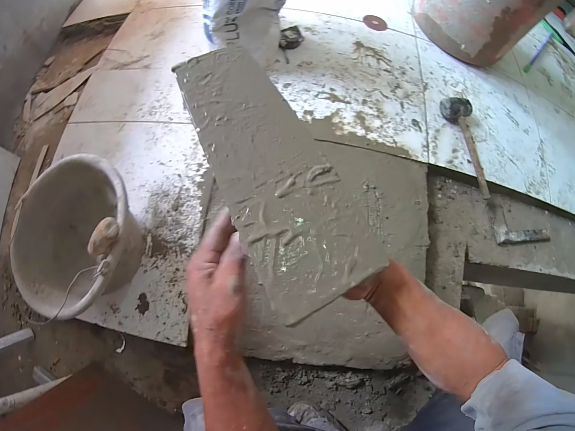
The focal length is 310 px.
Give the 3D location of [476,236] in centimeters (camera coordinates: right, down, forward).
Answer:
(52.0, 4.7, 72.0)

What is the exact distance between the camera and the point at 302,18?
82.2 centimetres

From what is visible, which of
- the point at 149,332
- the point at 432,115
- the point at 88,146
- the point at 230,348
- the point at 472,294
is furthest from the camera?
the point at 472,294

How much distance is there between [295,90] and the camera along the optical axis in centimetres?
73.5

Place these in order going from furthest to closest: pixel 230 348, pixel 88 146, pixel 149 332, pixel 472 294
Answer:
1. pixel 472 294
2. pixel 88 146
3. pixel 149 332
4. pixel 230 348

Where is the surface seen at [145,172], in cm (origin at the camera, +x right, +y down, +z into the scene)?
(-33.1, -10.8, 65.5)

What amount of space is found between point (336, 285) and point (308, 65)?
0.696 meters

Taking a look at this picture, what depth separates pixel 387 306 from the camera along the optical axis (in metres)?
0.312

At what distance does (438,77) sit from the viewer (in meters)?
0.800

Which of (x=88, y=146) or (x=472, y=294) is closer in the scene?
(x=88, y=146)

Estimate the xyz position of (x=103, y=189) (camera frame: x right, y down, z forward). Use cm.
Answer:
(-36.9, -6.2, 52.8)

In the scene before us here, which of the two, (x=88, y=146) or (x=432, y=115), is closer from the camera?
(x=88, y=146)

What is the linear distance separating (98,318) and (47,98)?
0.826 m

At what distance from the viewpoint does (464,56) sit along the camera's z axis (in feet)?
2.625

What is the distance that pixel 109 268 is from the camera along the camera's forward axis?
397mm

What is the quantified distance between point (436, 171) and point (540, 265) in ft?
1.617

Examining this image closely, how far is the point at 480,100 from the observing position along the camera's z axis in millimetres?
800

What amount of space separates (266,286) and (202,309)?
2.60 inches

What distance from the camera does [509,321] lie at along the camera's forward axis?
51.0cm

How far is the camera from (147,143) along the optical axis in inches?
26.64

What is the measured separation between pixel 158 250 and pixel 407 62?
875 millimetres

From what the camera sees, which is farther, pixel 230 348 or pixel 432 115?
pixel 432 115

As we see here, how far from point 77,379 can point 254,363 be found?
0.424 m
